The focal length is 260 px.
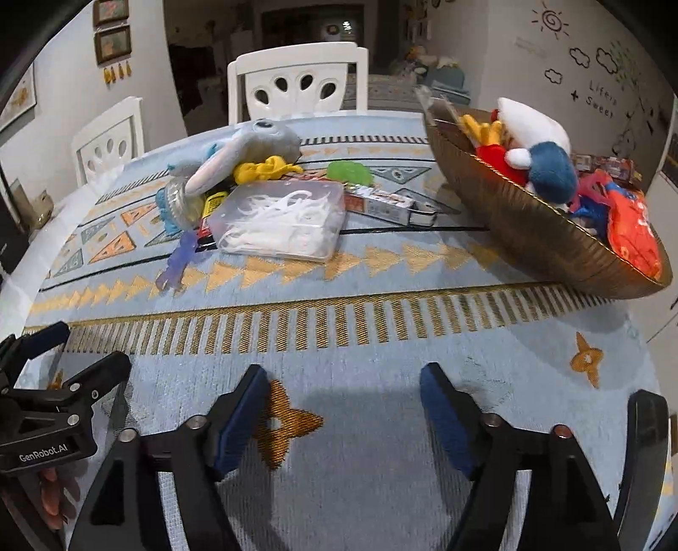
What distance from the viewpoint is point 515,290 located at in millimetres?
152

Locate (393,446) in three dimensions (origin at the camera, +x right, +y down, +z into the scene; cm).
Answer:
(2.3, 6.5, 10.2)

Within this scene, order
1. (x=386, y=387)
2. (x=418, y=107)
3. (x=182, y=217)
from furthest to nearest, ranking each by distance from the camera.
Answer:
(x=418, y=107)
(x=182, y=217)
(x=386, y=387)

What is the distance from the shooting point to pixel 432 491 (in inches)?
3.47

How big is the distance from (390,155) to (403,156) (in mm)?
16

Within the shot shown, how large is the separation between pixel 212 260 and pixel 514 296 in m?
0.212

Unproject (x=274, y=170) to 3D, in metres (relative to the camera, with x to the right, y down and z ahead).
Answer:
(-0.052, -0.101, 0.180)

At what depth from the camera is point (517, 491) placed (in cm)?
8.0

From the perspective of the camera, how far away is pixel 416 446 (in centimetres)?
10.2

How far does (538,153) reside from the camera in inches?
4.00

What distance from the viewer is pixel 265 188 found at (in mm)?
182

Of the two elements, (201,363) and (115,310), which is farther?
(115,310)

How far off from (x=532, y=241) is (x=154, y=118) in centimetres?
160.6

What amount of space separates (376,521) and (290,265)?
15.1 centimetres

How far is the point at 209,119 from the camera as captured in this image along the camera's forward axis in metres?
2.640

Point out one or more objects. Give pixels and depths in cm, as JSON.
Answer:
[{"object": "white-and-blue plush", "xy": [543, 152], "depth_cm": 10.0}]

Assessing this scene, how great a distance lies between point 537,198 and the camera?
0.091 metres

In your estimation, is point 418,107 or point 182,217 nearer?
point 182,217
